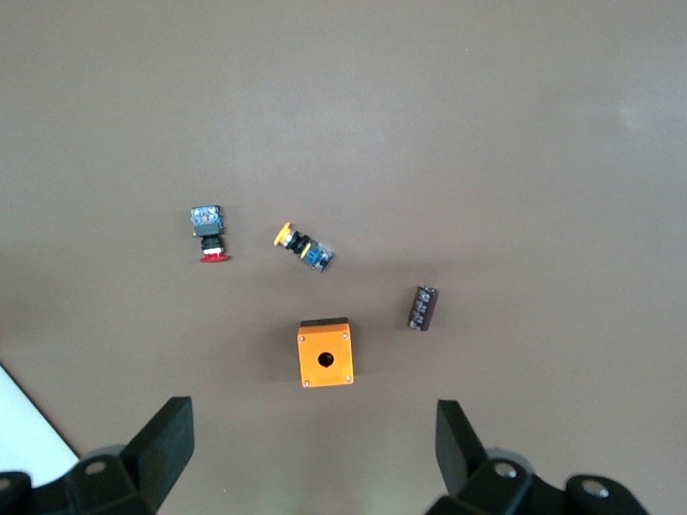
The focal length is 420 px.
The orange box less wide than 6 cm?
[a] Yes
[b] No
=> b
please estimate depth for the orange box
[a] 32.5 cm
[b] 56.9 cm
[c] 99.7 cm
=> b
